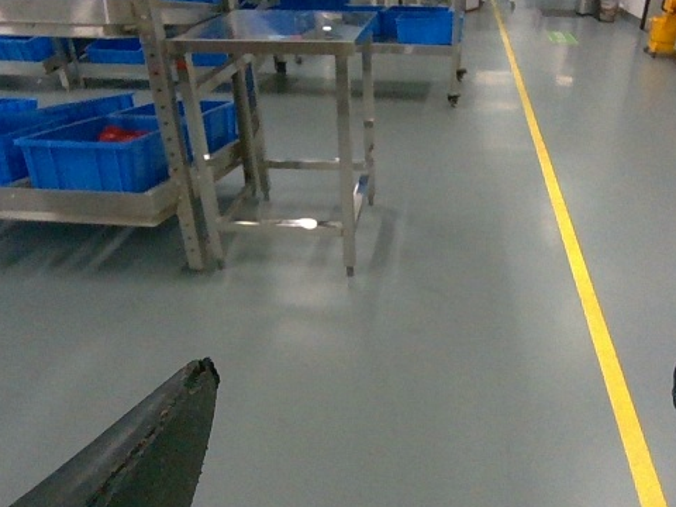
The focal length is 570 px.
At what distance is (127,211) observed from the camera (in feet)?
5.697

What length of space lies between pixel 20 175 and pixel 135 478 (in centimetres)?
203.8

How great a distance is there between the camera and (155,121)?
2.081 metres

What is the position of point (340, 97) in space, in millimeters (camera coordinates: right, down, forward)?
(8, -438, 1606)

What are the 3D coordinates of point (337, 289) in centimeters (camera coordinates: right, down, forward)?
(0.0, 11.9, 185.6)

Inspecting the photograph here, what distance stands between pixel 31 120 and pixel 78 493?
2.398 metres

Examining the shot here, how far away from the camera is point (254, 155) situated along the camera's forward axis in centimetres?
236.5

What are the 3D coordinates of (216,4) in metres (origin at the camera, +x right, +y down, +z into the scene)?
(-0.437, -0.901, 2.099)

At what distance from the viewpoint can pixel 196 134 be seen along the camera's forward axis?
1.763m

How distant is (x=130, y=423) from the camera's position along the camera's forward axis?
0.278 ft

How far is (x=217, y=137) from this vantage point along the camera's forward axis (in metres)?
2.345

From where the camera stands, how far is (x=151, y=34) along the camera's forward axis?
1573 mm

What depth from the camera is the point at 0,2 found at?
148.2cm

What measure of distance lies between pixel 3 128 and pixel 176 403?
7.851 ft

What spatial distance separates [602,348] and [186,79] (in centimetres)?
140.8

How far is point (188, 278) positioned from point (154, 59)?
2.341 ft

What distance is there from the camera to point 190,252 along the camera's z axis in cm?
194.3

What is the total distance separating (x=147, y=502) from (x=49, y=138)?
199.6 centimetres
